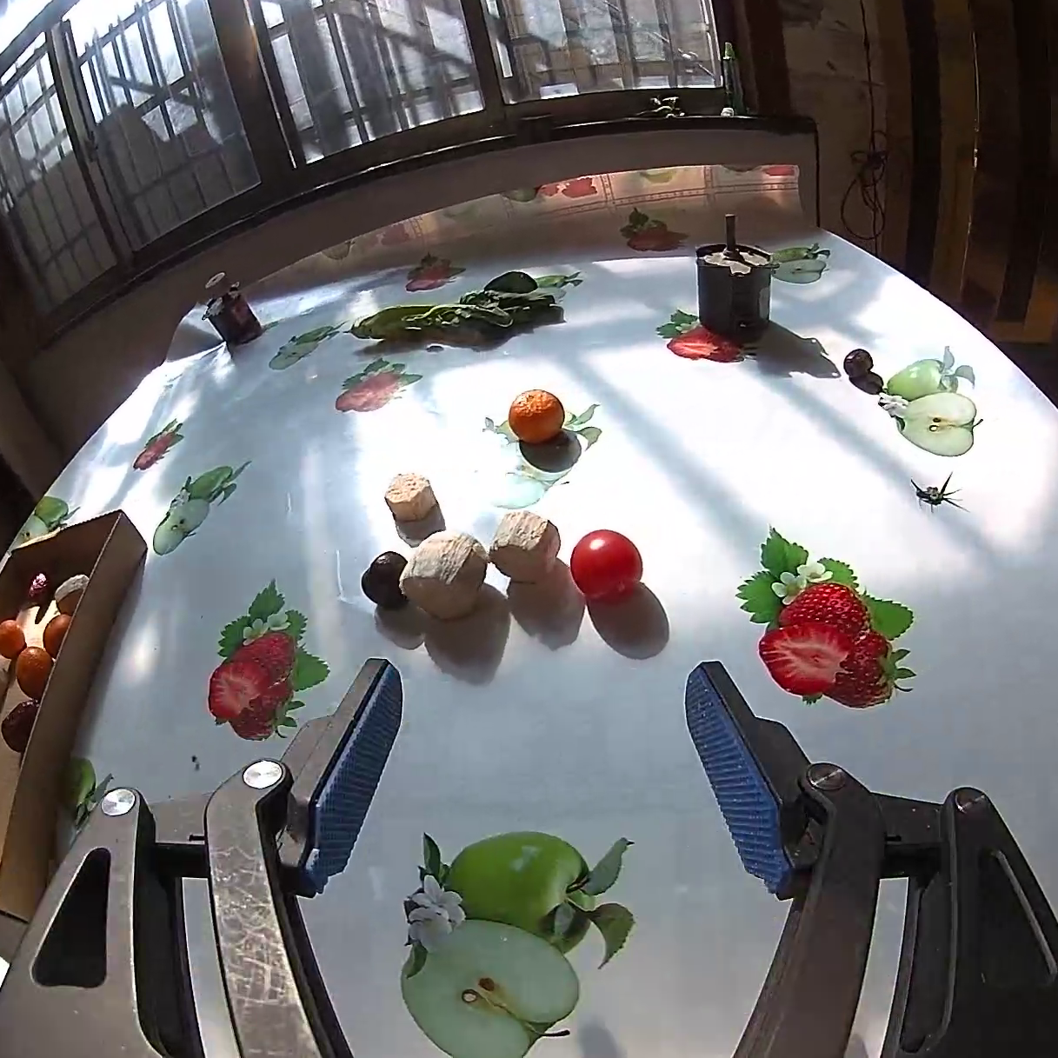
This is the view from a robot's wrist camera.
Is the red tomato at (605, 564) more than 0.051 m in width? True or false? false
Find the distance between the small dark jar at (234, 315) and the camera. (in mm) about 592 mm
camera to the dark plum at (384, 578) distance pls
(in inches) about 9.2 in
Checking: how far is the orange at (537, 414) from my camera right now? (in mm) about 300 mm
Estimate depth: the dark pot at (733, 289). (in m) about 0.340 m
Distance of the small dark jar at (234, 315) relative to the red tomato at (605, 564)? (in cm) about 65.3 cm
